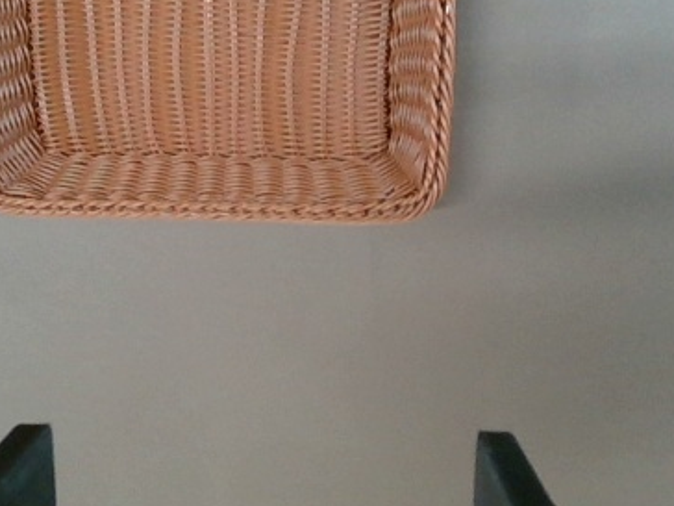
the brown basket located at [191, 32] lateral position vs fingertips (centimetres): left: 8.0
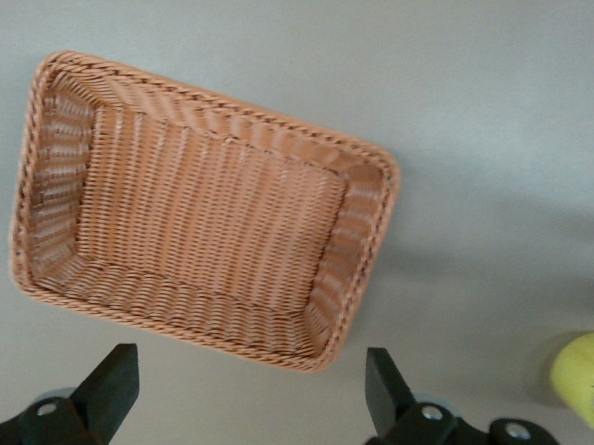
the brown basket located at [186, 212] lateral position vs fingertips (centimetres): left: 9.0
